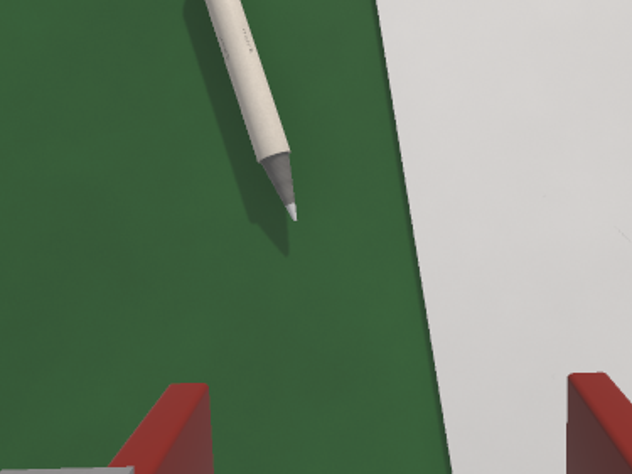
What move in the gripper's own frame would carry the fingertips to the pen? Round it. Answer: left by 4 cm, up by 7 cm, forward by 8 cm
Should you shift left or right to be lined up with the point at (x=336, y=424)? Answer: left
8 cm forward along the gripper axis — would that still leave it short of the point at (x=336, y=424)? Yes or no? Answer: no
